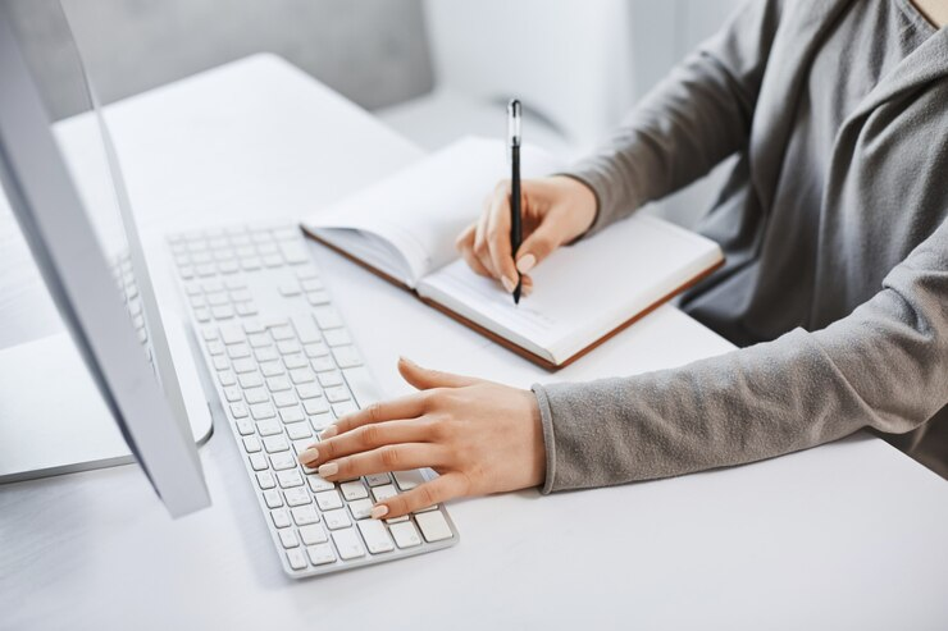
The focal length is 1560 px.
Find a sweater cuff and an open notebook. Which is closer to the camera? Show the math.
Sweater cuff: pixel (546, 437), depth ≈ 102.3 cm
Open notebook: pixel (561, 284), depth ≈ 118.1 cm
Comparison: 102.3 < 118.1
Answer: sweater cuff
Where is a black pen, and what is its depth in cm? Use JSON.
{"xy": [515, 186], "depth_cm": 118.0}
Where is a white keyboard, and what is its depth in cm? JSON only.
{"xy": [292, 396], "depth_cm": 109.5}
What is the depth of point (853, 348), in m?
1.056
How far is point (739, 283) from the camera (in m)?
1.373
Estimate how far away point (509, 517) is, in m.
1.011
